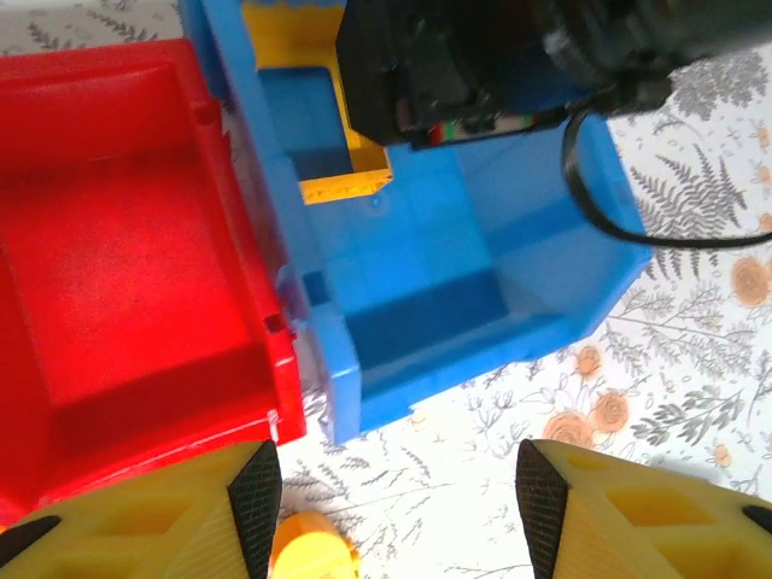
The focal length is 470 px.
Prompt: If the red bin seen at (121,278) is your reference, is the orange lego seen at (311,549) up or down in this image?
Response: Down.

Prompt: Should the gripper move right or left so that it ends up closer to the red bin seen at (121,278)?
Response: Left.

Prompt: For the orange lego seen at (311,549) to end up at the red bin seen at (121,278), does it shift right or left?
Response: Left.

